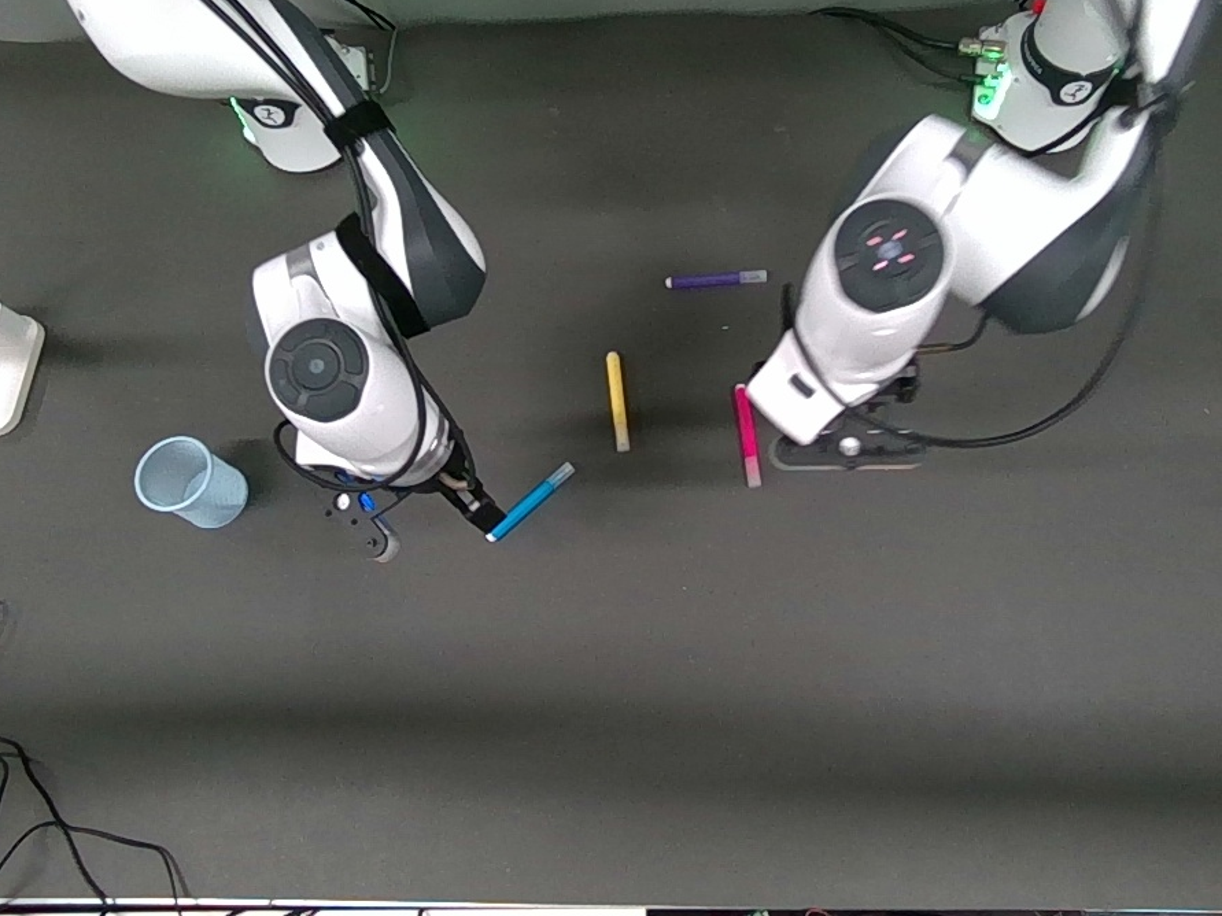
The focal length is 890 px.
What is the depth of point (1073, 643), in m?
1.000
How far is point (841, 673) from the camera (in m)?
1.001
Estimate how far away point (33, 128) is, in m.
1.320
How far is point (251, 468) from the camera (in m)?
1.116
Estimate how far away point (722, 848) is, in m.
0.946
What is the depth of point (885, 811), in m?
0.953
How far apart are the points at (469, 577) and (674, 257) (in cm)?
49.3
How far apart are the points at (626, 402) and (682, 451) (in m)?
0.095
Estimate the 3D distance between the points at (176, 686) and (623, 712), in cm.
51.2
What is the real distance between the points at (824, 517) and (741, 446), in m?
0.132
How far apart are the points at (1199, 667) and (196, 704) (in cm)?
111.9
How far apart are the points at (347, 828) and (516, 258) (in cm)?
71.7
